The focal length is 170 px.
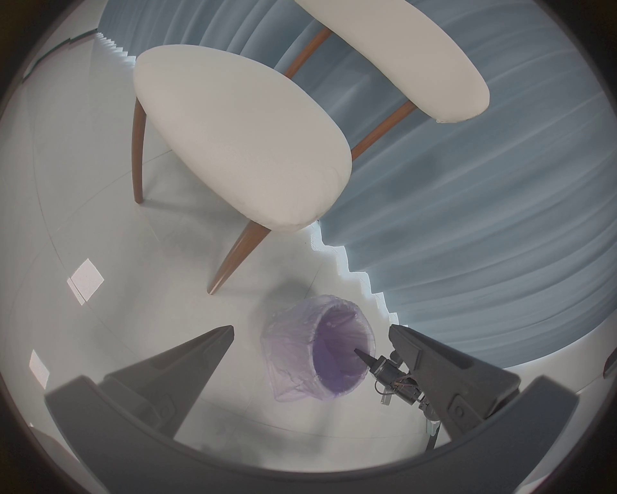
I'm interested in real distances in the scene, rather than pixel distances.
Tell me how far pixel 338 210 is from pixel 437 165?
40.3cm

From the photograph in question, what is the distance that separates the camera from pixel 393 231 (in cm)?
63.5

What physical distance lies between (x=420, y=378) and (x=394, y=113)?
48.9cm

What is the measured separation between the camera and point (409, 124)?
0.351m

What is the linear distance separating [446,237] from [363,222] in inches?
13.73

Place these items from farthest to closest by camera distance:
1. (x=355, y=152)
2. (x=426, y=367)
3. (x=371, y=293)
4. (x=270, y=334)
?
(x=371, y=293), (x=270, y=334), (x=355, y=152), (x=426, y=367)

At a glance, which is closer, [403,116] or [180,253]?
[403,116]

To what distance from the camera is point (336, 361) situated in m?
0.509

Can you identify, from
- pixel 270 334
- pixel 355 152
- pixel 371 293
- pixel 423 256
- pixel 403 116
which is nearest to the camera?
pixel 403 116

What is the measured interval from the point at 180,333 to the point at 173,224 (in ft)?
1.189

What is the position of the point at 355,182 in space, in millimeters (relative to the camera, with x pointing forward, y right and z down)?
(571, 170, -238)

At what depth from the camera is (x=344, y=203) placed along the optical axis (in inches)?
25.25

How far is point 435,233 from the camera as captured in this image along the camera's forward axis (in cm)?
56.3

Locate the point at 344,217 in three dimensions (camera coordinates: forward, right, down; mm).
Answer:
(693, 154, -127)

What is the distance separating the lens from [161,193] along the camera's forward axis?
0.481 metres

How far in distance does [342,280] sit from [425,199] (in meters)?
0.557

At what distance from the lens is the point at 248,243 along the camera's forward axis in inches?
8.76

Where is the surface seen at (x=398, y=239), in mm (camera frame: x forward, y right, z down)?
(652, 380, -36)

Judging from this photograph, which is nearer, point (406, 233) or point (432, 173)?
point (432, 173)

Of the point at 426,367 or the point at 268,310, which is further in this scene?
the point at 268,310

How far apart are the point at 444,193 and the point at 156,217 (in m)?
0.991

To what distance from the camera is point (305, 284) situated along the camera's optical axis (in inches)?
28.46

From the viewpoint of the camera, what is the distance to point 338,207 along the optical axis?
2.209 ft
